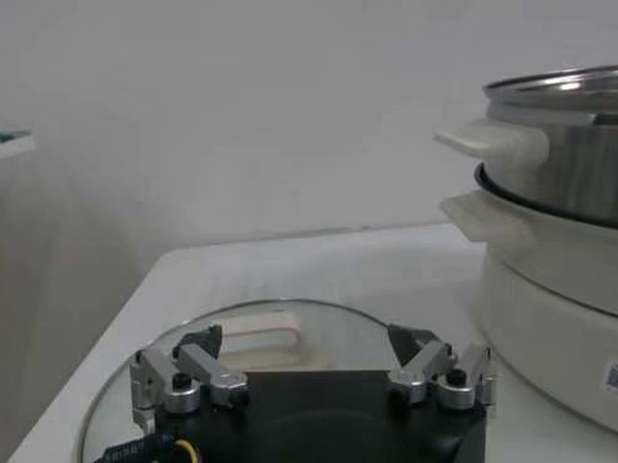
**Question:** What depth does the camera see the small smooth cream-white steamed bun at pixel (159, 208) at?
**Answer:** This image doesn't seem to have a small smooth cream-white steamed bun in it.

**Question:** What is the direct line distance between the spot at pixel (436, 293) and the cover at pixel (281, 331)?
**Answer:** Around 0.230 m, point to point.

